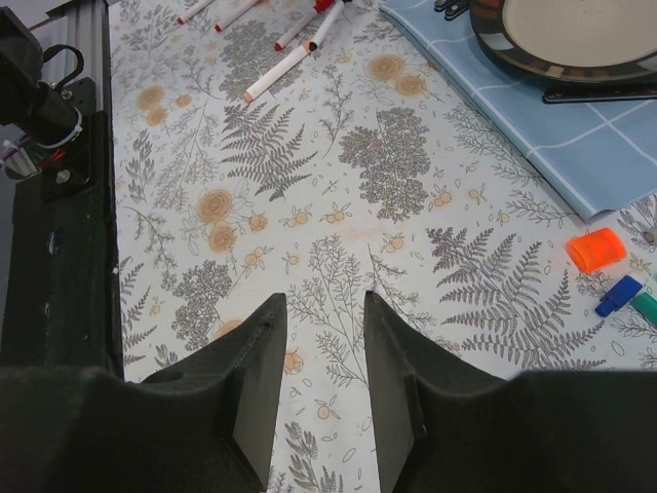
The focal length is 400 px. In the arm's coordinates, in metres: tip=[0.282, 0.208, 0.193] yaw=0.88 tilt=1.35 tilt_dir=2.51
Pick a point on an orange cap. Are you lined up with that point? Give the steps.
Orange cap: pixel (593, 251)
Going straight down, the gripper lands at: (380, 381)
Offset right in the image ≈ 0.164 m
Offset up in the image ≈ 0.085 m
Image right, in the arm's axes = (cos(yaw), sin(yaw)) = (cos(0.88), sin(0.88)) = (0.637, 0.771)
Image up, in the arm's axes = (-sin(yaw), cos(yaw)) = (-0.771, 0.637)
Move = offset right * image right + offset up * image up = 0.164 * (0.637, 0.771) + 0.085 * (-0.771, 0.637) = (0.039, 0.181) m
Target = tip + move = (0.282, 0.208) + (0.039, 0.181) = (0.321, 0.389) m
Length of the move = sqrt(0.039^2 + 0.181^2) = 0.185 m
Lined up (within 0.02 m)? 0.185 >= 0.02, so no
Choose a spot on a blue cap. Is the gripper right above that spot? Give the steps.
Blue cap: pixel (628, 287)
Going straight down, the gripper lands at: (380, 381)
Offset right in the image ≈ 0.179 m
Offset up in the image ≈ 0.056 m
Image right, in the arm's axes = (cos(yaw), sin(yaw)) = (cos(0.88), sin(0.88)) = (0.637, 0.771)
Image up, in the arm's axes = (-sin(yaw), cos(yaw)) = (-0.771, 0.637)
Move = offset right * image right + offset up * image up = 0.179 * (0.637, 0.771) + 0.056 * (-0.771, 0.637) = (0.071, 0.174) m
Target = tip + move = (0.282, 0.208) + (0.071, 0.174) = (0.353, 0.382) m
Length of the move = sqrt(0.071^2 + 0.174^2) = 0.188 m
Lined up (within 0.02 m)? 0.188 >= 0.02, so no
